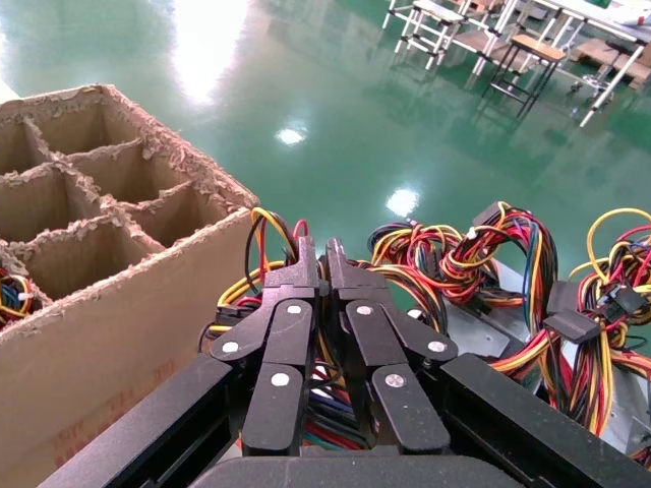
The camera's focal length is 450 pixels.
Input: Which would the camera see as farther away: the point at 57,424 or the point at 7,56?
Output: Measured from the camera, the farther of the point at 57,424 and the point at 7,56 is the point at 7,56.
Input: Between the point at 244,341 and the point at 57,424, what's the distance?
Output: distance from the point at 244,341 to the point at 57,424 is roughly 1.1 ft
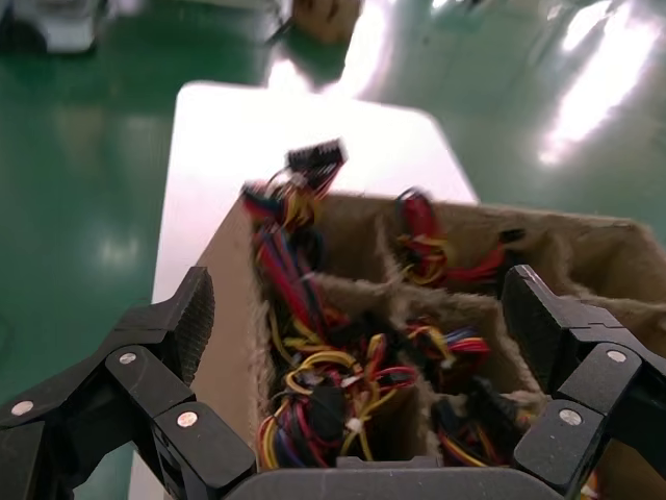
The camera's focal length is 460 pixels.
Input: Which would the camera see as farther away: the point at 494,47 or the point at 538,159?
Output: Measured from the camera, the farther of the point at 494,47 and the point at 538,159 is the point at 494,47.
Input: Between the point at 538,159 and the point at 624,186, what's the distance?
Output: distance from the point at 538,159 to the point at 624,186 is roughly 1.7 ft
